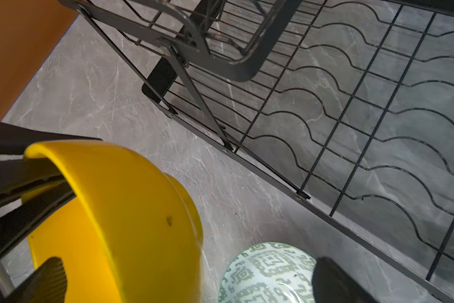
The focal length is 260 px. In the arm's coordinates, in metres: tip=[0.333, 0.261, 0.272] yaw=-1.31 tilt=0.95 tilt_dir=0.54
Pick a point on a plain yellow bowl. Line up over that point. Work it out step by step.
Plain yellow bowl: at (125, 234)
Spot straight below the gripper: (189, 270)
Gap right in the picture ~ -0.012 m
Gap up in the picture ~ 0.010 m
Picture right, in the arm's axes = (cos(yaw), sin(yaw)) = (cos(-1.31), sin(-1.31)) = (0.258, -0.966)
Picture up, in the arm's axes = (-sin(yaw), cos(yaw)) = (0.966, 0.258)
Move = gap right * picture right + gap up * picture up = -0.012 * (0.258, -0.966) + 0.010 * (0.966, 0.258) = (0.007, 0.014) m
Target = tip + move = (0.333, 0.261) + (0.007, 0.014) = (0.340, 0.275) m
Length of the move = sqrt(0.007**2 + 0.014**2) = 0.016 m
Lined up before moving (within 0.02 m)? 0.016 < 0.02, so yes
